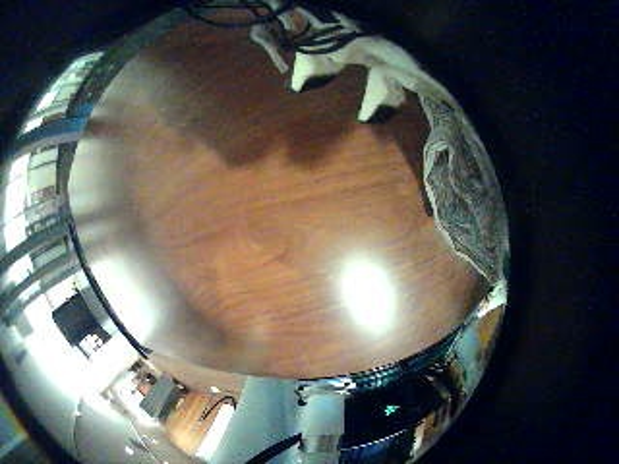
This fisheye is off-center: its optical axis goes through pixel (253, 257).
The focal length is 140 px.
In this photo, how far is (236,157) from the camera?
8.1 centimetres

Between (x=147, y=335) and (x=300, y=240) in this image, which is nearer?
(x=300, y=240)

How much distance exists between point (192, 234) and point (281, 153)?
8.9 centimetres

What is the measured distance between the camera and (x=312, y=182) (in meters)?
0.07

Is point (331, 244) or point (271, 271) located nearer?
point (331, 244)

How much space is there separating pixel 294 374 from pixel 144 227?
257 mm

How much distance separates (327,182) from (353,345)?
14.8 centimetres

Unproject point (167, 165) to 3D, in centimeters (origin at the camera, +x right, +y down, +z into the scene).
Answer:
(-6.9, -7.6, 9.5)

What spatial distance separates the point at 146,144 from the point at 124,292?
0.857 ft

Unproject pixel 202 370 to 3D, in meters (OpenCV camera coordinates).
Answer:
(-0.922, 2.098, 2.164)

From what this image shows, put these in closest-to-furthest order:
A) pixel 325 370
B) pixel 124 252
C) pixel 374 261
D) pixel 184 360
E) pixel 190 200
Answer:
pixel 374 261
pixel 190 200
pixel 325 370
pixel 124 252
pixel 184 360

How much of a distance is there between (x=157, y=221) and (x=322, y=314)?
0.554 feet

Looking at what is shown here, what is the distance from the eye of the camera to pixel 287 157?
2.88 inches

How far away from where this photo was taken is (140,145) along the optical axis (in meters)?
0.09

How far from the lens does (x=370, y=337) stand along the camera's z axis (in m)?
0.10

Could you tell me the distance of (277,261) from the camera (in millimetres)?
102

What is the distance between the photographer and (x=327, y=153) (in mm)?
65

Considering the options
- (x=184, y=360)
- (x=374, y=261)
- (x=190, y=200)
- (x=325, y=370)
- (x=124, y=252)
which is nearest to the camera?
(x=374, y=261)

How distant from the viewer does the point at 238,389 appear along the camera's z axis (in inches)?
83.46

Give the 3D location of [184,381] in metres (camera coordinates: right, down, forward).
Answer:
(-1.972, 3.667, 3.137)

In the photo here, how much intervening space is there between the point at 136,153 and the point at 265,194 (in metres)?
0.14

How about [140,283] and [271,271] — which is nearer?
[271,271]

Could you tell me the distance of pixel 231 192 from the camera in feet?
0.30
